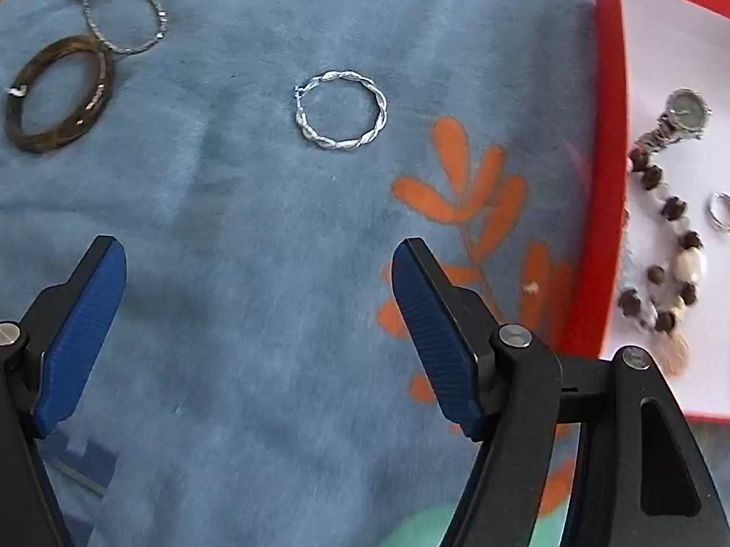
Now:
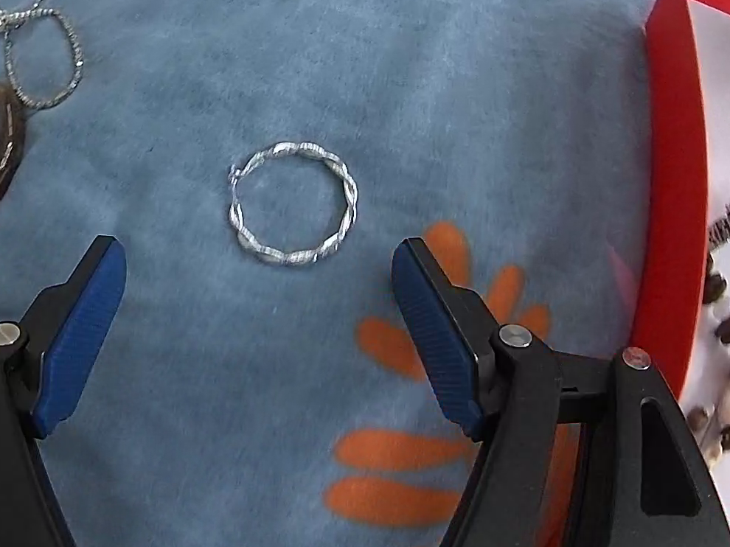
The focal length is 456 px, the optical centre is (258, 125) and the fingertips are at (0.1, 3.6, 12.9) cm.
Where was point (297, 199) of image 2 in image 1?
[344, 107]
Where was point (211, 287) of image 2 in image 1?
[287, 165]
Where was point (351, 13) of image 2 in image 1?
out of view
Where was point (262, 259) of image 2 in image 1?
[321, 146]
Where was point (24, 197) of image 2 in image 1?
[123, 117]
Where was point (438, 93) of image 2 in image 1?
[439, 40]
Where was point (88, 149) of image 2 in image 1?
[178, 79]
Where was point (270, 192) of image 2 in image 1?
[325, 103]
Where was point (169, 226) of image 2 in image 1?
[251, 127]
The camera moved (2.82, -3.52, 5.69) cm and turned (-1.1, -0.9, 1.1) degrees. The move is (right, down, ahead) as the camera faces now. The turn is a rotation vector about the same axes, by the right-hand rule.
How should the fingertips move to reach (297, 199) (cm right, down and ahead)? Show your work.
In image 1: (344, 107)
Lens distortion: small
Corrected for the turn = (344, 107) rotated by (1.1, 0.9, -1.1) degrees = (351, 96)
Shift in y = 96 - 199 = -103 px
Pixels from centre = 96 - 125 = -29 px
Depth = (focal length * move down - pixels from centre * move ahead) / shift = (456 * (-3.52) - (-29) * 5.69) / (-103) = (-1605.12 - (-165.01)) / (-103) = -1440.11 / (-103) = 14.0 cm
Right of the camera = (x - centre x) * depth / focal length = (297 - 258) * 14.0 / 456 = 1.2 cm
Down from the camera = (y - centre y) * depth / focal length = (199 - 125) * 14.0 / 456 = 2.3 cm
From the fingertips = (right, down, depth) - fingertips = (1.2, 2.3, 14.0) - (0.1, 3.6, 12.9) = (1.1, -1.3, 1.1) cm
Would closing now pinch that exact spot? maybe
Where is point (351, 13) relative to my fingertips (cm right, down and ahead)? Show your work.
In image 1: out of view, so can't triangulate
Estimated depth ~ 16.7 cm
Right of the camera = (x - centre x) * depth / focal length = (351 - 258) * 16.7 / 456 = 3.4 cm
Down from the camera = (y - centre y) * depth / focal length = (13 - 125) * 16.7 / 456 = -4.1 cm
From the fingertips = (right, down, depth) - fingertips = (3.4, -4.1, 16.7) - (0.1, 3.6, 12.9) = (3.3, -7.7, 3.8) cm
Would closing now pinch that exact spot? no
